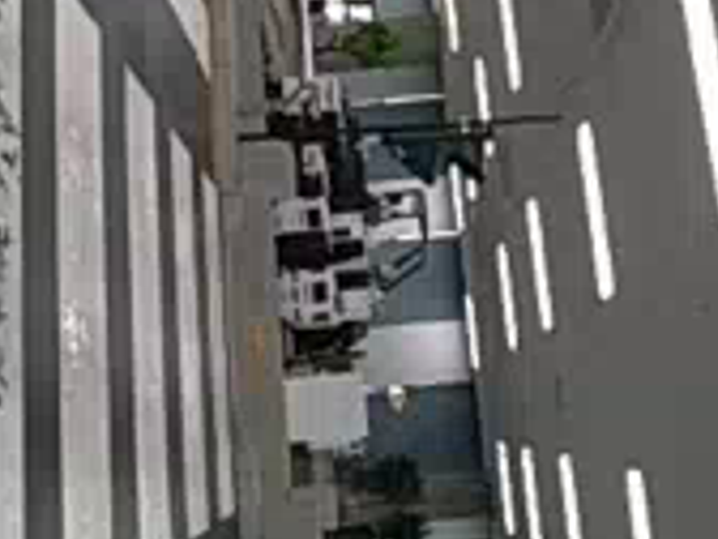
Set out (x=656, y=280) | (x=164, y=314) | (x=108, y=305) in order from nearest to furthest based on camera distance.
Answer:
(x=108, y=305)
(x=164, y=314)
(x=656, y=280)

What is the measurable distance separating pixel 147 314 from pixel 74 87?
124.0 cm

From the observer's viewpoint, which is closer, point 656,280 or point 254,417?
point 656,280

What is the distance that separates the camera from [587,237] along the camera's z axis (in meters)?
6.944

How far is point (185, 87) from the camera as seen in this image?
18.598ft

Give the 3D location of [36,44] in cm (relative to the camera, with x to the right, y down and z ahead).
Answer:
(-110.0, -76.3, 304.2)

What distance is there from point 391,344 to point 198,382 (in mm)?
8870

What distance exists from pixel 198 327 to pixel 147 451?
148.8 cm

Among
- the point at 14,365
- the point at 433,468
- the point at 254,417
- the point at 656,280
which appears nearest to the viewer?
the point at 14,365

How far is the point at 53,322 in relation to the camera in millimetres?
3025

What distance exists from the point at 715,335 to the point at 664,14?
1.678 metres

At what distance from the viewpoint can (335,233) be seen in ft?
32.848

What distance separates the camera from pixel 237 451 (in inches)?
253.95

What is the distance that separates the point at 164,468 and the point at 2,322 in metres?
1.933

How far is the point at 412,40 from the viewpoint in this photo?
1325.9 centimetres

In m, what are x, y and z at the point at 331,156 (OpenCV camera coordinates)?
(-0.321, -1.229, 9.946)

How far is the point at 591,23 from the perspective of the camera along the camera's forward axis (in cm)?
619.5

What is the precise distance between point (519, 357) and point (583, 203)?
3672 mm

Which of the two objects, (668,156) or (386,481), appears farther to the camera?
(386,481)

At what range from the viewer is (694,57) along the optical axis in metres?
4.505

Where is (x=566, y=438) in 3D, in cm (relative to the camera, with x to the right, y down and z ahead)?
(180.7, 147.9, 846.3)

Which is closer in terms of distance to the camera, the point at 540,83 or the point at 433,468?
the point at 540,83

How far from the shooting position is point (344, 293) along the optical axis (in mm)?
9998
